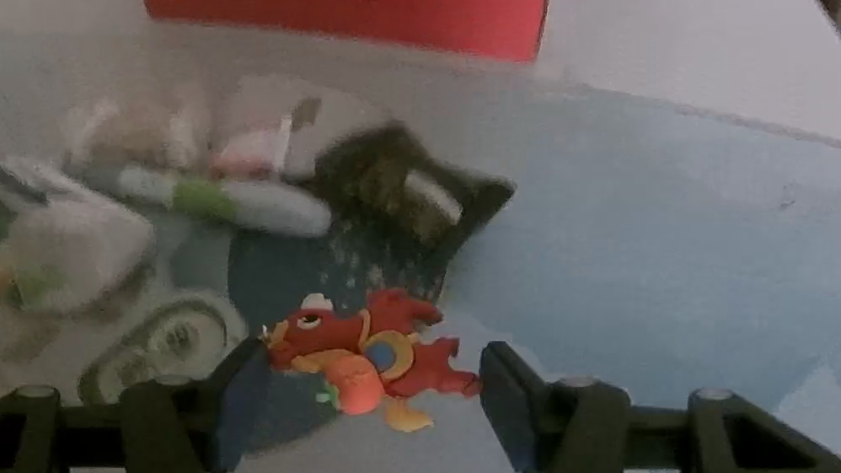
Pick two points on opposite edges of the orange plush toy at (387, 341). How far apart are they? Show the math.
Real size ≈ 3.2 cm
Opposite edges: (342, 412), (415, 298)
Apparent size = √((415 − 342)² + (412 − 298)²) = 135 px
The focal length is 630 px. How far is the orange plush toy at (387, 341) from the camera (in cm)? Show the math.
Depth = focal length × real size / apparent size = 630 × 3.2 / 135 = 14.9 cm
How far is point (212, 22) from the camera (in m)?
0.42
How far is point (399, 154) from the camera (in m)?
0.29
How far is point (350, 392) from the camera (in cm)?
13.8
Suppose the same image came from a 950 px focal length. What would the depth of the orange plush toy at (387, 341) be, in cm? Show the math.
Depth = focal length × real size / apparent size = 950 × 3.2 / 135 = 22.5 cm
